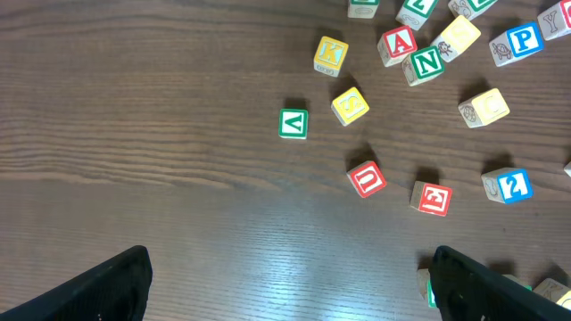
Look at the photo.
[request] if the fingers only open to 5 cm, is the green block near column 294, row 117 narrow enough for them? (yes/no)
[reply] yes
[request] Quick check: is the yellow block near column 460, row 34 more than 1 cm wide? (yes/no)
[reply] yes
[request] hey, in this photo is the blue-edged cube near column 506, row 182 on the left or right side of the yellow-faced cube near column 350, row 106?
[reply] right
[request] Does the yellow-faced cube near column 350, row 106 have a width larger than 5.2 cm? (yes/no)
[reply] no
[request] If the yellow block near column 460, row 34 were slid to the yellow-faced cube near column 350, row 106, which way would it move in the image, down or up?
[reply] down
